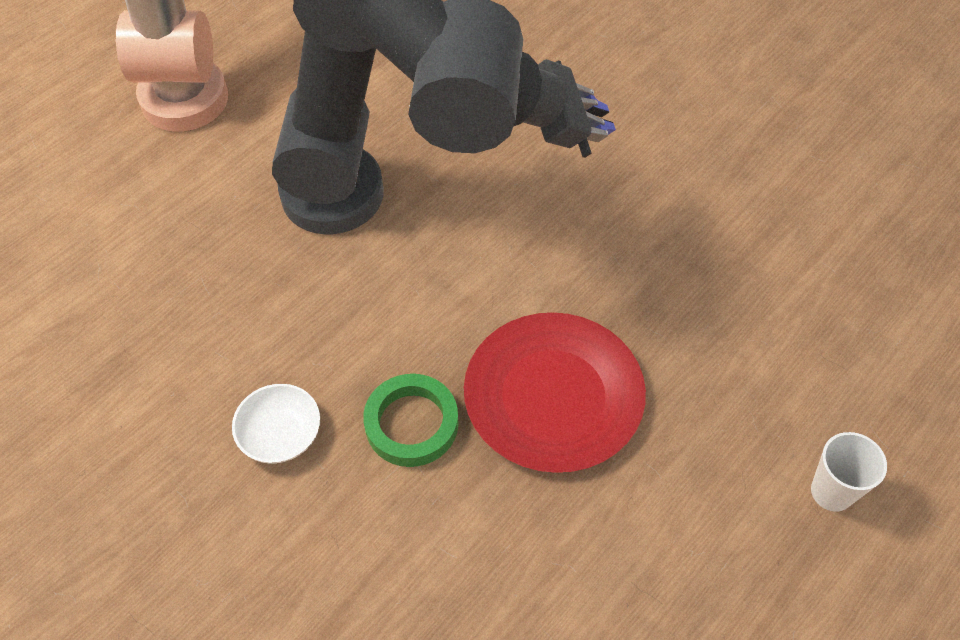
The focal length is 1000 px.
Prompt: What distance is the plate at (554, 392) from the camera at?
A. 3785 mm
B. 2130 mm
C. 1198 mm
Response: C

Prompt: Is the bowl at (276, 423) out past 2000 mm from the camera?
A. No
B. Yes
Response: A

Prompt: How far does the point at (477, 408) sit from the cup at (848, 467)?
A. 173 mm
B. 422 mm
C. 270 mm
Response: B

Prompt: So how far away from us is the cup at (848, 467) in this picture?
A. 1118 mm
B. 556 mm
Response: A

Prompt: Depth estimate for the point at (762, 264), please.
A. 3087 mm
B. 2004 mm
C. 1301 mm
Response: C

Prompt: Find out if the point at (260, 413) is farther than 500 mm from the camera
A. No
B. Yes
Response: B

